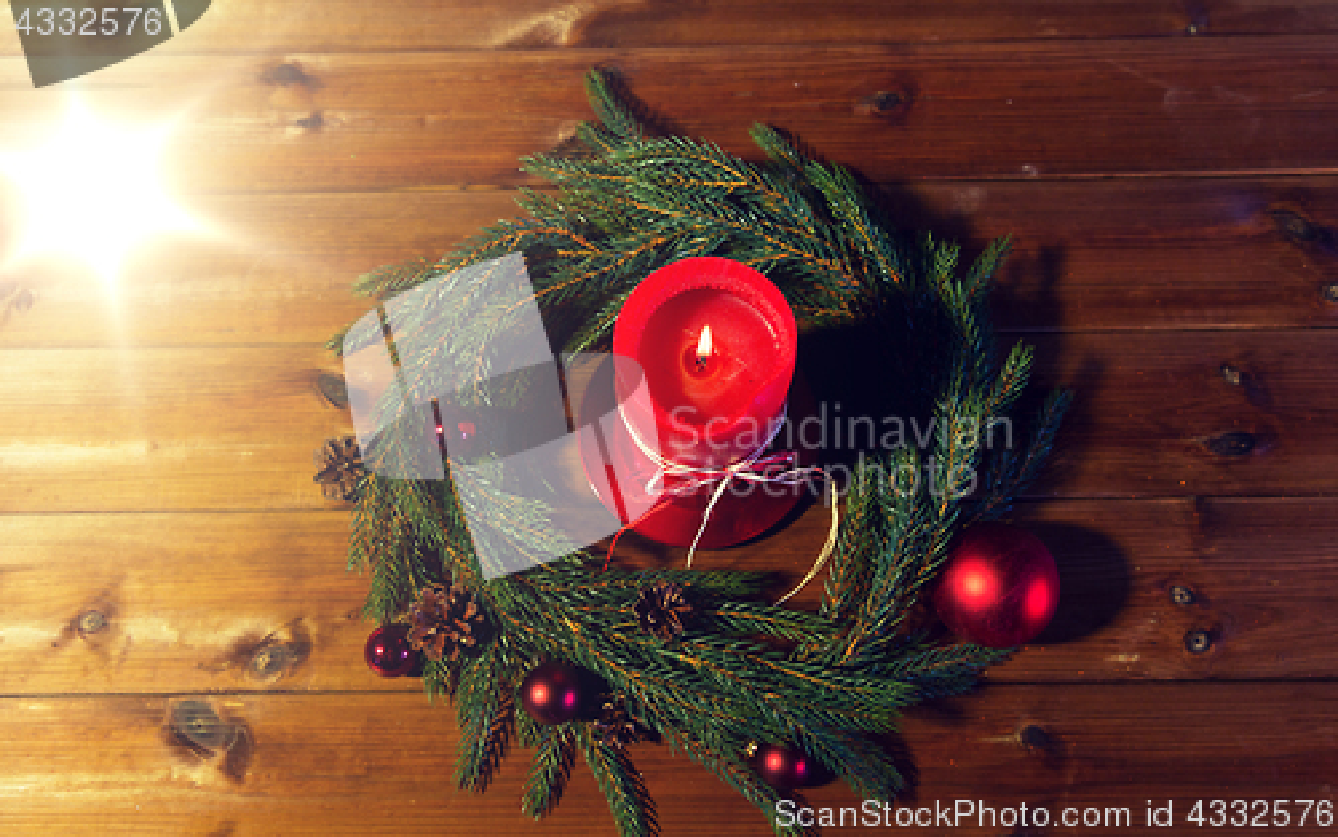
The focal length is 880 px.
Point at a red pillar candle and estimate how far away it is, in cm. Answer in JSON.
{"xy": [697, 402], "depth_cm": 39.9}
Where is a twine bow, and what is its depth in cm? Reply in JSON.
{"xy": [737, 471], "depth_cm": 41.5}
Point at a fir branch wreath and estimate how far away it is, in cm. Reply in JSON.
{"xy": [713, 619], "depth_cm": 48.6}
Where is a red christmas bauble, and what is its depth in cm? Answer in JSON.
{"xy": [996, 586], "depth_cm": 45.4}
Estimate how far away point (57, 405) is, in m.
0.571
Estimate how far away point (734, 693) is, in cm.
46.2
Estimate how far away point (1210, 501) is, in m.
0.542
